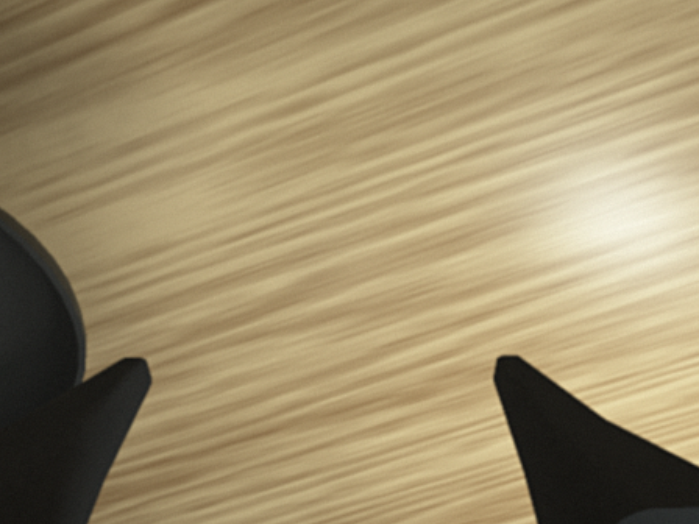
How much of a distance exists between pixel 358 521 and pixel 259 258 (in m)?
0.23

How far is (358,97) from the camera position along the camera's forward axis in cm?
18.7

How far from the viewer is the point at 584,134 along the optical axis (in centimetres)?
19.6

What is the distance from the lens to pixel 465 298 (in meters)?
0.23

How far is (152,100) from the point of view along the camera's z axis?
18.6 cm

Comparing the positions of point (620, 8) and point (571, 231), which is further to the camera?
point (571, 231)

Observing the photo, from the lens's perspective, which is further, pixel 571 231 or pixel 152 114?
pixel 571 231

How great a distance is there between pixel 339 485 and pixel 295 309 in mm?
150

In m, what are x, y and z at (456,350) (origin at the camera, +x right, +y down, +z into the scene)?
(0.064, 0.052, 0.250)

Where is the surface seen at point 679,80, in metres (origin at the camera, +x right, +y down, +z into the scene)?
(0.147, -0.081, 0.187)

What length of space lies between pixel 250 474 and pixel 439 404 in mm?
138

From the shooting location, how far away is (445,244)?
8.63 inches

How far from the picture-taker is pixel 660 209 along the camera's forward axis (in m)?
0.21

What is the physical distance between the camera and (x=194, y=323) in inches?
9.32

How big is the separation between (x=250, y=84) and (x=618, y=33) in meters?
0.16

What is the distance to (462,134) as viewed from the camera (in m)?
0.20

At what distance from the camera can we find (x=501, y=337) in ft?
0.81

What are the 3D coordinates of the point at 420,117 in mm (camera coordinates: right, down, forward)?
(32, -65, 191)

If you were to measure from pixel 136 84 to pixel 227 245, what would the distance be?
0.260 ft

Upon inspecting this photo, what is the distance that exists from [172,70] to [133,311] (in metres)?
0.12
